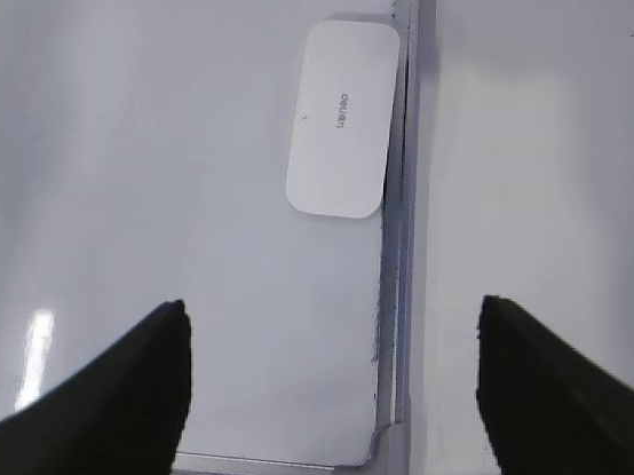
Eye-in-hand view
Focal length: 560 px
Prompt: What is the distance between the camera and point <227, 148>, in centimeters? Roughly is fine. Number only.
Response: 39

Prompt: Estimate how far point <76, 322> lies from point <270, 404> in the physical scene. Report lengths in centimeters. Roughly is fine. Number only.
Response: 14

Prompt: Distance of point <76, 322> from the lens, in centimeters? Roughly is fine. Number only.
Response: 37

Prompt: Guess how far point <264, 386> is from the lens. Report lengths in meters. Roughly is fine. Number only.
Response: 0.35

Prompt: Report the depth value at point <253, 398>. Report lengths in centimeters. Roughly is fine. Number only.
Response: 35

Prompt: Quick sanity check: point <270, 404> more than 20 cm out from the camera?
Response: Yes

